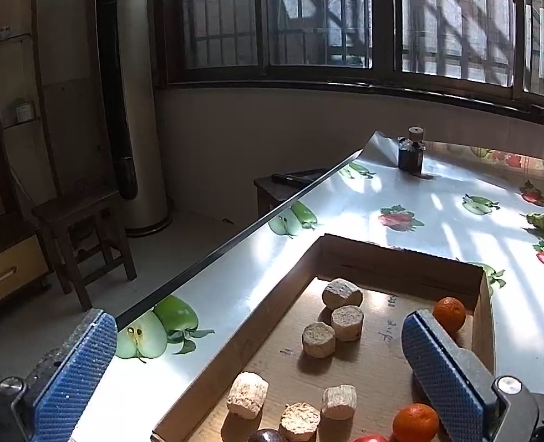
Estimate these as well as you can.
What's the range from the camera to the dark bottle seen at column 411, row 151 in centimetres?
approx. 67.6 centimeters
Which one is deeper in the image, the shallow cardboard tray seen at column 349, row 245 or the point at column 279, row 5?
the point at column 279, row 5
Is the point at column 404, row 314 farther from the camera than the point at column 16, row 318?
no
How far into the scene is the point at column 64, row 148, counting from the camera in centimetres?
approx. 160.4 centimeters
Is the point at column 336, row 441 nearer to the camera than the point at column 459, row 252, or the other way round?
the point at column 336, row 441
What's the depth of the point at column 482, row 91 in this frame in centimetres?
approx. 117.2 centimeters
